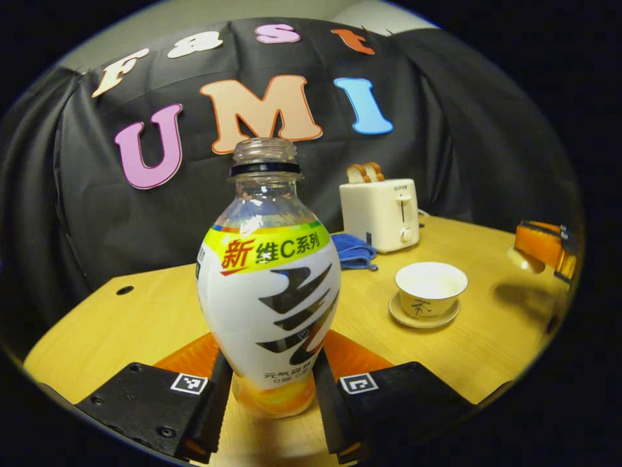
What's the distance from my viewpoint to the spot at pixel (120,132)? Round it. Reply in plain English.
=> Looks like 0.43m.
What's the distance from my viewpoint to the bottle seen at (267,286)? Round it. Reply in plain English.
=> Looks like 0.06m.
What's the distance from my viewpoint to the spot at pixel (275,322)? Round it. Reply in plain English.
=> Looks like 0.07m.
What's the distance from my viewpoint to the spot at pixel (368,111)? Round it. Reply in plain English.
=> Looks like 0.65m.
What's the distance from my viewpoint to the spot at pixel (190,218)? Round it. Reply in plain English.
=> Looks like 0.59m.
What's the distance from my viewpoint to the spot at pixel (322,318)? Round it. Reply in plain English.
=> Looks like 0.08m.
